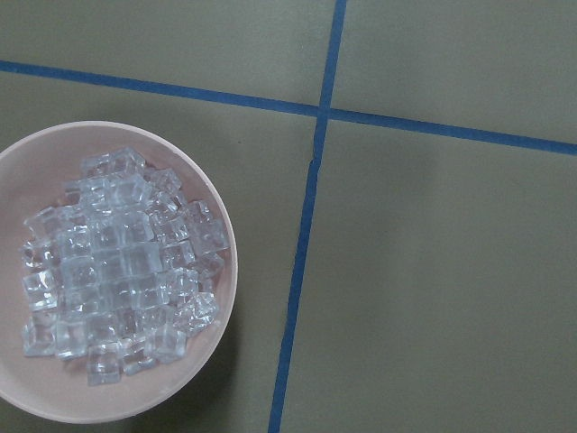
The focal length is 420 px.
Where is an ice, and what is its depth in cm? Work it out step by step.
Location: (103, 365)
Edges: (102, 344), (103, 384)
Apparent size = √((103 − 102)² + (384 − 344)²) = 40 px
True size ≈ 2.9 cm
Distance = focal length × true size ÷ apparent size = 420 × 2.9 ÷ 40 = 30.4 cm
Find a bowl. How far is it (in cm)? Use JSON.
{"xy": [47, 387], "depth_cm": 29.9}
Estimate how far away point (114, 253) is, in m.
0.319
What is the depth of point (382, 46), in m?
0.384
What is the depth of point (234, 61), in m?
0.386
